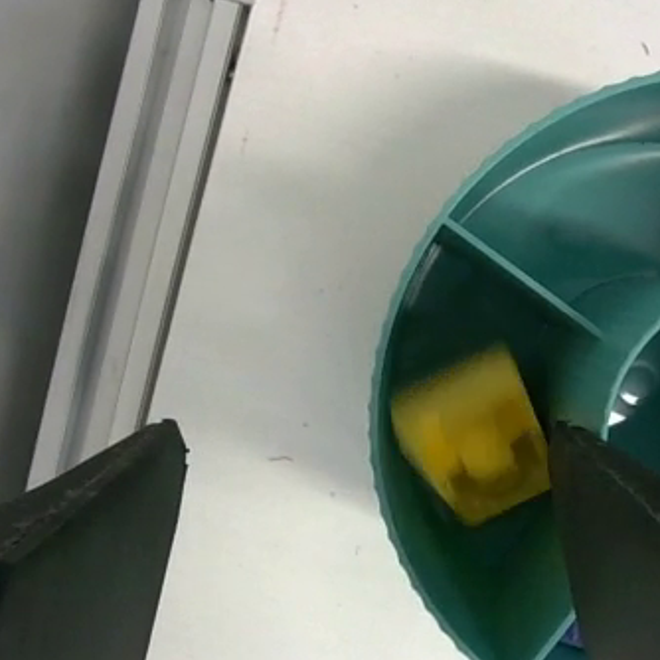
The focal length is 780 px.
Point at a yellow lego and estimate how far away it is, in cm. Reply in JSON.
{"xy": [467, 431], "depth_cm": 18.5}
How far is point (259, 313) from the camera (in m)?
0.258
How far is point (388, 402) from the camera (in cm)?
19.0
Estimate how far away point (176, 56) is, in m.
0.284
